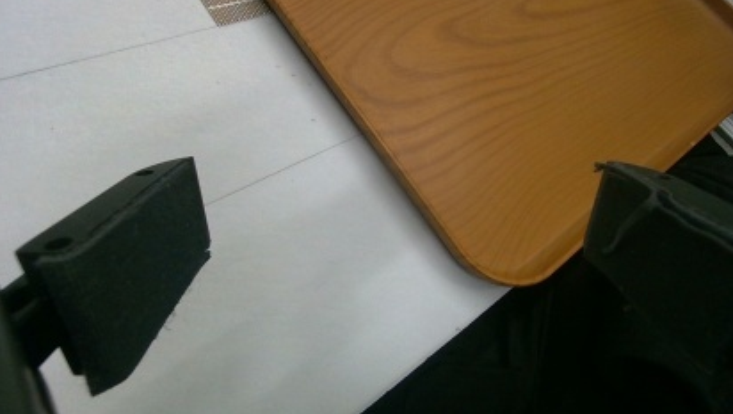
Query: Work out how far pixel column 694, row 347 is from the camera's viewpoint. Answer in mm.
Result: 62 mm
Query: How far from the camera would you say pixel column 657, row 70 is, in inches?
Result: 11.3 in
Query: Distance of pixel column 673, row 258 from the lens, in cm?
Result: 6.5 cm
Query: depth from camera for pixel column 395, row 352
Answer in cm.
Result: 16.1 cm
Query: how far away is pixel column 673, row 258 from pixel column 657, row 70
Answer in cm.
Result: 30.1 cm
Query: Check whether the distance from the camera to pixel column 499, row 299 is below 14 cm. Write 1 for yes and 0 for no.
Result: 0
